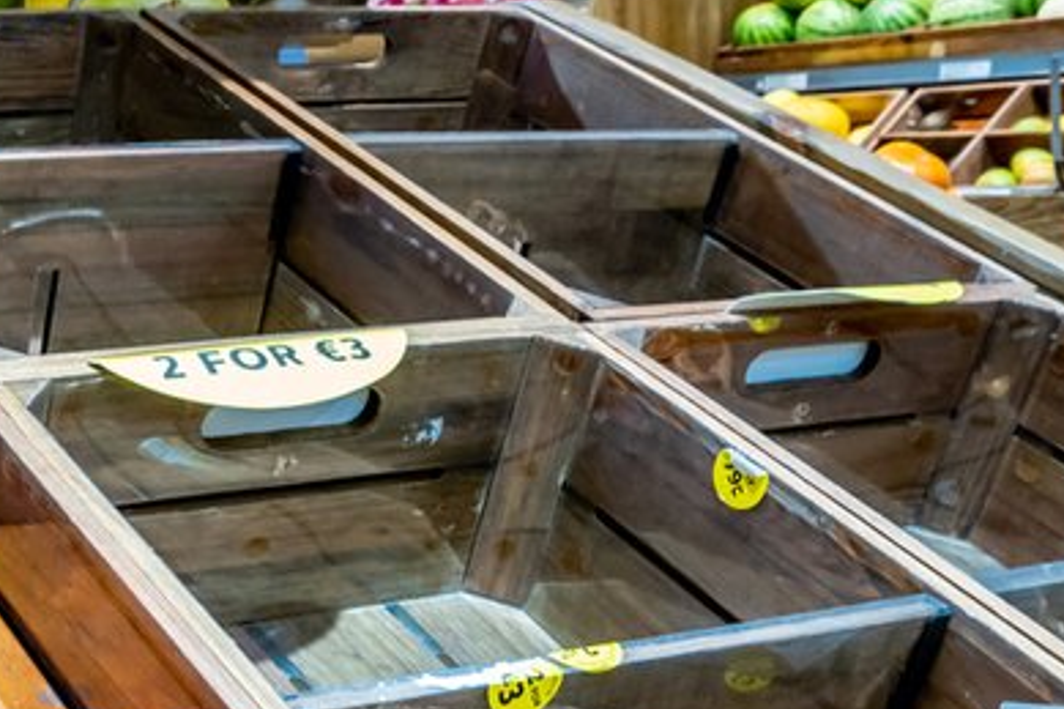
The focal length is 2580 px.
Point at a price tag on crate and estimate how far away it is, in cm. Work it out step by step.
Position in the image: (266, 370)
Endpoints: (99, 368), (400, 359)
Span in pixels = sqrt((400 - 99)**2 + (368 - 359)**2) = 301 px
Real span ~ 14.4 cm
Depth = focal length * real span / span in pixels = 2580 * 14.4 / 301 = 123.4 cm
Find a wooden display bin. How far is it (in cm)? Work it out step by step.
Position in the image: (575, 160)
Endpoints: (173, 20), (994, 275)
Span in pixels = sqrt((994 - 173)**2 + (275 - 20)**2) = 860 px
Real span ~ 57.1 cm
Depth = focal length * real span / span in pixels = 2580 * 57.1 / 860 = 171.3 cm
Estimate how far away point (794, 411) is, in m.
1.46
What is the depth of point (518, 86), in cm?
193.7
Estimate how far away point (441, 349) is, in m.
1.33
